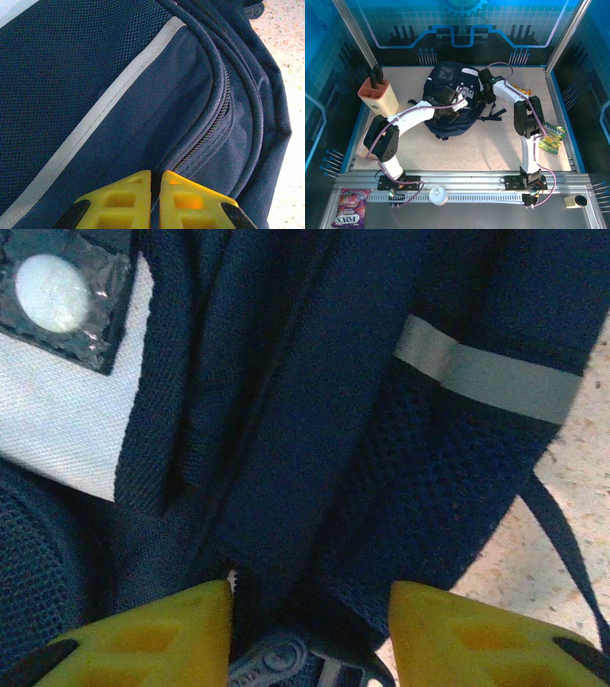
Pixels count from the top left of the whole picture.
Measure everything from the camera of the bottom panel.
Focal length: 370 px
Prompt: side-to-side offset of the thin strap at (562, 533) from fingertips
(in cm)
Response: right: 8.4 centimetres

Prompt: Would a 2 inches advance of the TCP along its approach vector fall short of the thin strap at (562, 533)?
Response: no

